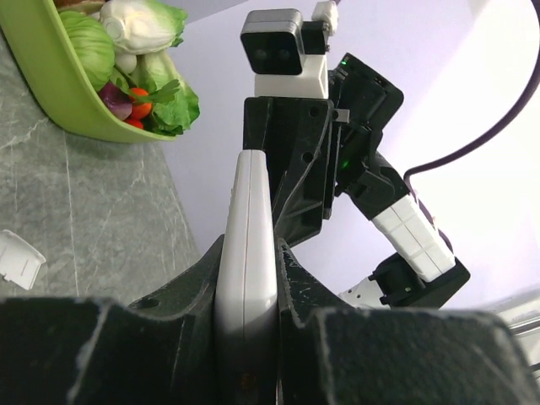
- 3D dist the spot at pixel (124, 211) to the spot at pixel (175, 120): 20.4 cm.
- dist the spot at pixel (531, 281) to the spot at pixel (79, 114): 112.1 cm.
- camera depth of the spot at pixel (531, 281): 89.7 cm.
- greater camera distance (the spot at pixel (124, 211), the spot at pixel (430, 193)): The spot at pixel (430, 193).
- closer: the spot at pixel (127, 281) or the spot at pixel (156, 87): The spot at pixel (127, 281).
- distance camera to the spot at pixel (79, 114): 40.1 cm.
- measured depth of the spot at pixel (175, 120): 62.0 cm.
- est. distance the spot at pixel (156, 87) to the spot at pixel (127, 281): 35.2 cm.
